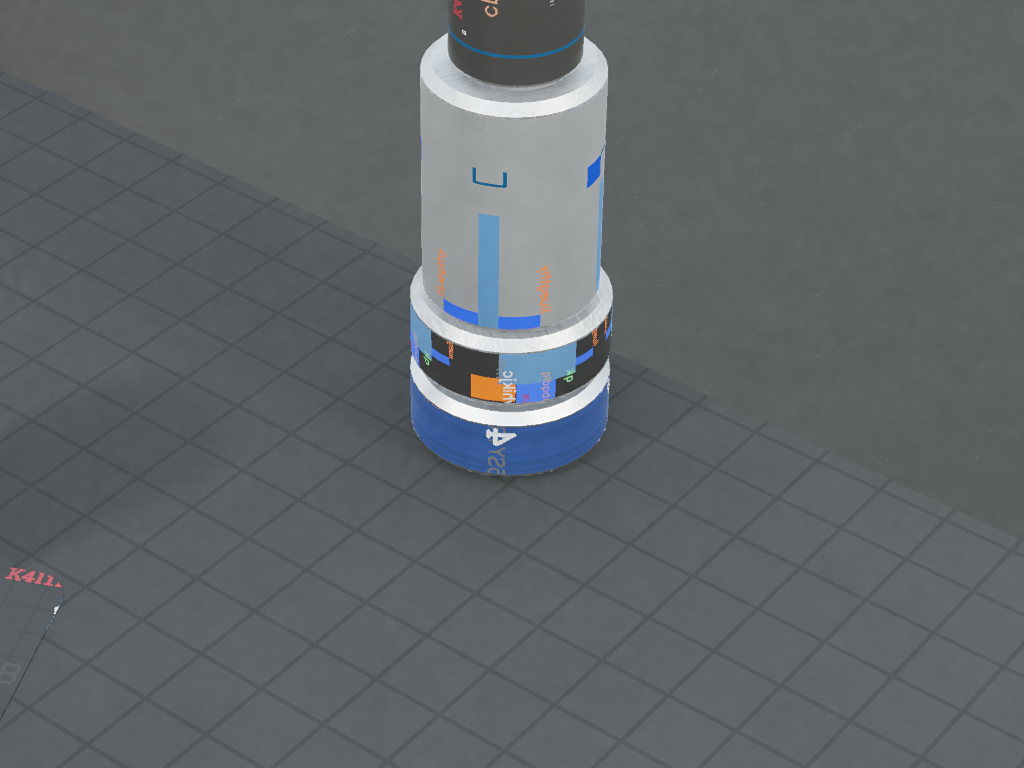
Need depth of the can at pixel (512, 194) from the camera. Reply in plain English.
About 41.5 in from the camera.
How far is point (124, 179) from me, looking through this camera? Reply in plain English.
About 51.7 in from the camera.
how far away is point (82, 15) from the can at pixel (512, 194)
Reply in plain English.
Around 82.4 in.
